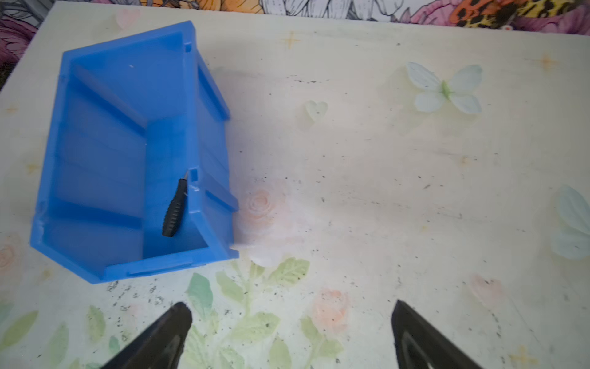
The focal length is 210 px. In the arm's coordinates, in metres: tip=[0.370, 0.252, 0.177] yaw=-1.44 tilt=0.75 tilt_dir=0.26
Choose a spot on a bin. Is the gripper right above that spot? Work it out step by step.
Bin: pixel (102, 144)
Going straight down, the gripper lands at: (303, 276)
Gap right in the image: about -0.229 m
Gap up in the image: about 0.142 m
Image right, in the arm's axes = (cos(yaw), sin(yaw)) = (cos(-1.44), sin(-1.44)) = (0.130, -0.991)
Image up, in the arm's axes = (-sin(yaw), cos(yaw)) = (0.991, 0.130)
Move = gap right * image right + gap up * image up = -0.229 * (0.130, -0.991) + 0.142 * (0.991, 0.130) = (0.111, 0.245) m
New position = tip + move = (0.370, 0.252) + (0.111, 0.245) = (0.481, 0.497) m
Distance to move = sqrt(0.111^2 + 0.245^2) = 0.269 m
Lined up (within 0.02 m)? 0.269 >= 0.02, so no
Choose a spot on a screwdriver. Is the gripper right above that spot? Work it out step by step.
Screwdriver: pixel (174, 211)
Going straight down, the gripper lands at: (303, 276)
Gap right in the image: about -0.165 m
Gap up in the image: about 0.075 m
Image right, in the arm's axes = (cos(yaw), sin(yaw)) = (cos(-1.44), sin(-1.44)) = (0.130, -0.991)
Image up, in the arm's axes = (-sin(yaw), cos(yaw)) = (0.991, 0.130)
Move = gap right * image right + gap up * image up = -0.165 * (0.130, -0.991) + 0.075 * (0.991, 0.130) = (0.053, 0.173) m
New position = tip + move = (0.370, 0.252) + (0.053, 0.173) = (0.423, 0.425) m
Distance to move = sqrt(0.053^2 + 0.173^2) = 0.181 m
Lined up (within 0.02 m)? 0.181 >= 0.02, so no
